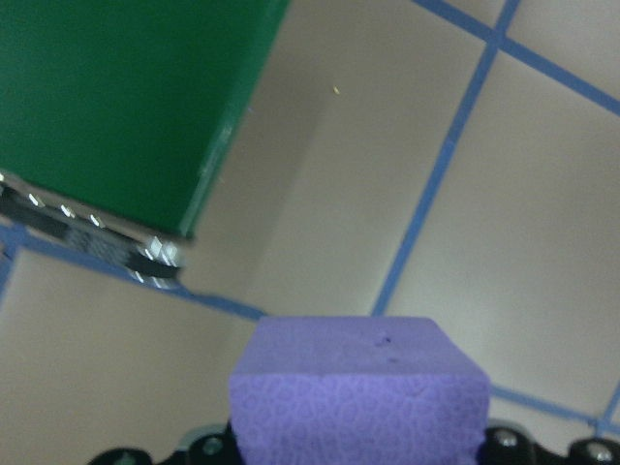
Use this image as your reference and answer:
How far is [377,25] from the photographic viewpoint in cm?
29.7

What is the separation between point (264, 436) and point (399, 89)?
0.257 metres

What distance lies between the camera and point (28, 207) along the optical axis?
23.7 centimetres

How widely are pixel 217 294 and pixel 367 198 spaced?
4.84 inches

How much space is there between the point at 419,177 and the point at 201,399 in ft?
0.722

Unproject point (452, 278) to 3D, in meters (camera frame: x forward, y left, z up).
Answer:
(0.342, -0.106, -0.036)

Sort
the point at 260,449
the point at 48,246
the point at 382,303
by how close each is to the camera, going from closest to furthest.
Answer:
the point at 260,449, the point at 48,246, the point at 382,303

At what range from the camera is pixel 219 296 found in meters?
0.306

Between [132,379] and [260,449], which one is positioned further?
[132,379]

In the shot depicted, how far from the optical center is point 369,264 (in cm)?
32.5

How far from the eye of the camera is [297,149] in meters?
0.299

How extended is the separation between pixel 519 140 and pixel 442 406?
0.282 meters

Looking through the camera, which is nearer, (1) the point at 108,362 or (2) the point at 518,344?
(1) the point at 108,362

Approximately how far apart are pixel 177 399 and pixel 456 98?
0.287m

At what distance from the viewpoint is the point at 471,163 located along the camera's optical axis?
1.078 ft

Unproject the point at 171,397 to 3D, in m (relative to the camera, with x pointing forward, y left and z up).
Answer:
(0.309, 0.098, -0.115)

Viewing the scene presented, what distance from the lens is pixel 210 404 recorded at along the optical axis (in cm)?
31.7

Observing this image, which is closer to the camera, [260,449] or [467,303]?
[260,449]

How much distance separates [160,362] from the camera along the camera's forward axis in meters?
0.303

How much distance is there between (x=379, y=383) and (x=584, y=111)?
1.078 feet

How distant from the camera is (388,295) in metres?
0.333

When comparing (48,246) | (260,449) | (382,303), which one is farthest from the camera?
(382,303)

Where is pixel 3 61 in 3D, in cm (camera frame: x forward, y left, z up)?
(21.5, 15.0, 8.2)
